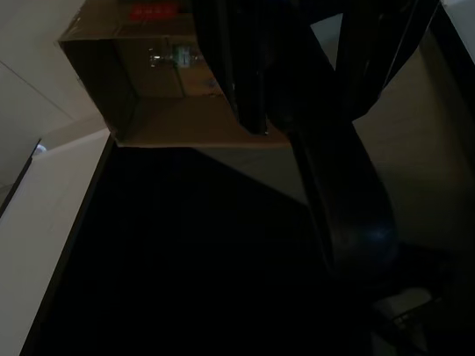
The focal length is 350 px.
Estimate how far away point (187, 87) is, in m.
0.840
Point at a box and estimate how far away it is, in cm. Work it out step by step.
Location: (166, 105)
Edges: (109, 128), (200, 62)
Span in pixels = √((200 - 109)² + (128 - 62)²) = 112 px
Physical span ≈ 24.8 cm
Depth = focal length × physical span / span in pixels = 350 × 24.8 / 112 = 77.5 cm
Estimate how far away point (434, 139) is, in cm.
88.4
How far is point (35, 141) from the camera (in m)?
1.007
